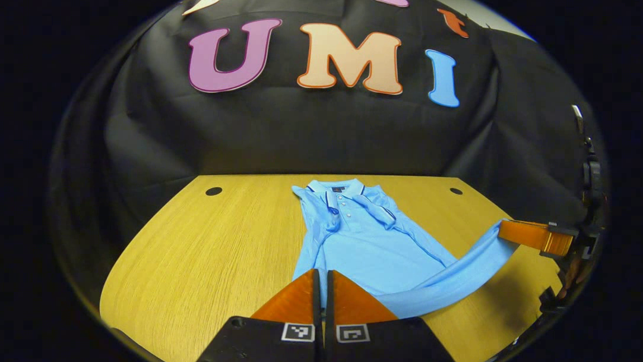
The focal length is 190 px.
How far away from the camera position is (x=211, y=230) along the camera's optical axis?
34.1 cm

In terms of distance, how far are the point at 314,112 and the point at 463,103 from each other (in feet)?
1.861

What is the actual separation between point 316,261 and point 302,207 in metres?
0.184

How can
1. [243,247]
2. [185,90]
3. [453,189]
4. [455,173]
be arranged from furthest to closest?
[455,173] → [453,189] → [185,90] → [243,247]

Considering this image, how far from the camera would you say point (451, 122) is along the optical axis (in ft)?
1.839

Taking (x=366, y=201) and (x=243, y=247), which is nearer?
(x=243, y=247)

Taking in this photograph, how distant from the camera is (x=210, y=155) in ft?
1.865

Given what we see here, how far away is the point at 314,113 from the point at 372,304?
544 millimetres

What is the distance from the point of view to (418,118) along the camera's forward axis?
552 mm

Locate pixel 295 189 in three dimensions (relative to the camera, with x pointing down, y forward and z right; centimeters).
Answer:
(2.7, 52.0, -7.1)

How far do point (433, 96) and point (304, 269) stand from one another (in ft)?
2.231

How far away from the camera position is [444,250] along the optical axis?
282 millimetres

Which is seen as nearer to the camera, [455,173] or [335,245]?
[335,245]

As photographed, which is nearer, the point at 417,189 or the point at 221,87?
the point at 221,87

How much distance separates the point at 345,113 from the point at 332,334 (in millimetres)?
572

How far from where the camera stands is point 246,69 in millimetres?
433

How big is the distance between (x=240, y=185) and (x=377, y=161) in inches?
18.21

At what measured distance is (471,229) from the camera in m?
0.351

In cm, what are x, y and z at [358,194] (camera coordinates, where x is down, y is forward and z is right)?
(3.9, 49.7, 10.0)

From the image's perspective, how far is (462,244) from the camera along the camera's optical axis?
307 millimetres

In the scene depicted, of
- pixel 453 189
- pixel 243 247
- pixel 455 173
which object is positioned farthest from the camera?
pixel 455 173

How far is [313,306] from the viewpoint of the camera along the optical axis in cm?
8.1

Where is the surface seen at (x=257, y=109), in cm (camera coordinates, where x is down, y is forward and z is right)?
(-24.5, 50.6, -18.9)
